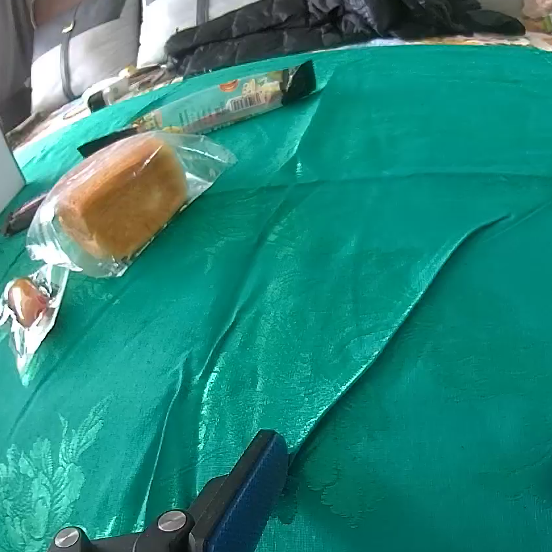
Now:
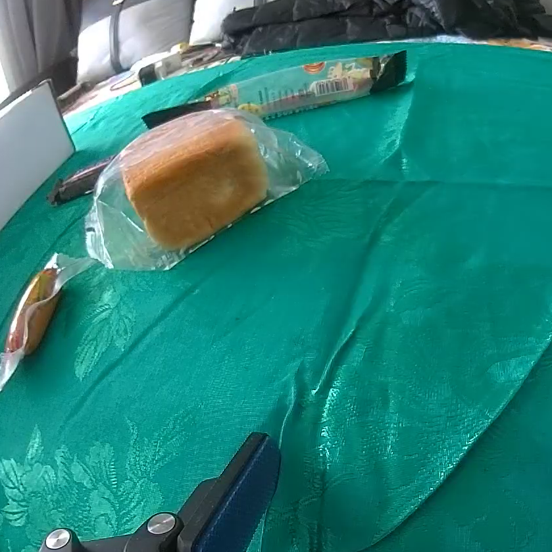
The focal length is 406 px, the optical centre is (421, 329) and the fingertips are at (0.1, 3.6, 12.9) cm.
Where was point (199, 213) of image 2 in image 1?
[138, 220]
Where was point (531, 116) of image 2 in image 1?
[433, 107]
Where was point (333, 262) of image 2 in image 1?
[224, 263]
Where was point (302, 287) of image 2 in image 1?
[197, 288]
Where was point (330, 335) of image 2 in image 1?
[215, 327]
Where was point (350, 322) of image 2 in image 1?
[232, 314]
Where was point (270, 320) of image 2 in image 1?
[169, 319]
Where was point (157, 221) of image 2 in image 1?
[105, 232]
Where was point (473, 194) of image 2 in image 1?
[357, 188]
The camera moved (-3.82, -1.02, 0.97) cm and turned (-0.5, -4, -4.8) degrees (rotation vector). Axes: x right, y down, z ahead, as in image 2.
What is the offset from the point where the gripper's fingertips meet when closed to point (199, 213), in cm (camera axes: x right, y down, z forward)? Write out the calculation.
Same point in image 1: (138, 220)
Lens distortion: too large to triangulate
Estimated depth ≈ 15.8 cm
Right of the camera ≈ -10.0 cm
Down from the camera ≈ -5.2 cm
Offset = (right, down, depth) - fingertips = (-10.0, -5.2, 15.8) - (0.1, 3.6, 12.9) = (-10.1, -8.8, 2.9) cm
Would closing now pinch that exact spot? no
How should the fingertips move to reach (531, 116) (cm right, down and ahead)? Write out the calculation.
Same point in image 1: (433, 107)
Lens distortion: too large to triangulate
Estimated depth ≈ 25.2 cm
Right of the camera ≈ 7.9 cm
Down from the camera ≈ -15.2 cm
Offset = (right, down, depth) - fingertips = (7.9, -15.2, 25.2) - (0.1, 3.6, 12.9) = (7.8, -18.8, 12.3) cm
Would closing now pinch that exact spot? no
